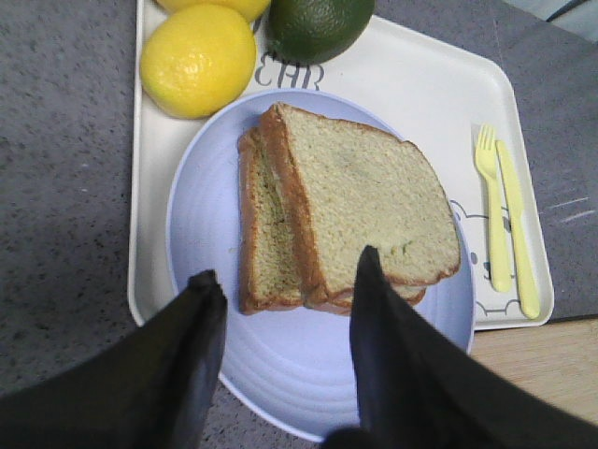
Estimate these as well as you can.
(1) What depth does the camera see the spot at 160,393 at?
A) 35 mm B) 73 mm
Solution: B
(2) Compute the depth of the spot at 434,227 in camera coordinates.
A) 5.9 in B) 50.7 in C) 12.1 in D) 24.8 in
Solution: C
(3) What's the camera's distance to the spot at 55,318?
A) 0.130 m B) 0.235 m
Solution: B
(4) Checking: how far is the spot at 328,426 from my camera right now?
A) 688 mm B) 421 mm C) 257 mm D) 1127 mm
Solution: C
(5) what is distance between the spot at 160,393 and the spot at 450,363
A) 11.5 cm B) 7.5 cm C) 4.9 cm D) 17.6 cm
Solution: C
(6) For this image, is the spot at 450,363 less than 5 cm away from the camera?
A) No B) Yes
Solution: A
